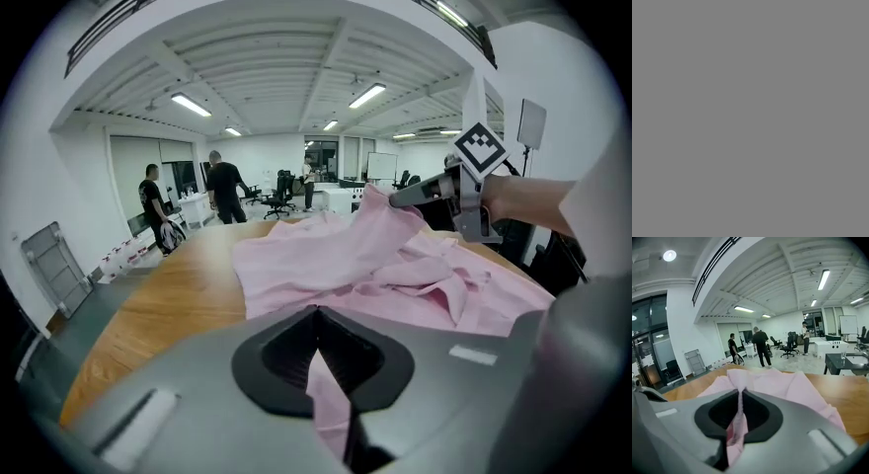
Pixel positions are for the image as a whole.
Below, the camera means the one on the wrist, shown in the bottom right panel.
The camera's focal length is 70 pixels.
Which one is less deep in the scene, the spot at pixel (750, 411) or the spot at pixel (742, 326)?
the spot at pixel (750, 411)
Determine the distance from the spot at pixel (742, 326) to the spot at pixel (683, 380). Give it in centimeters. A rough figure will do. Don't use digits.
five hundred sixteen centimetres
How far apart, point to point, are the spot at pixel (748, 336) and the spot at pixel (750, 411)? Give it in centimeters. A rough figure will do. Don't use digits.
five hundred ninety-nine centimetres
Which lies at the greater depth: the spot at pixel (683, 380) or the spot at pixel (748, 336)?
the spot at pixel (748, 336)
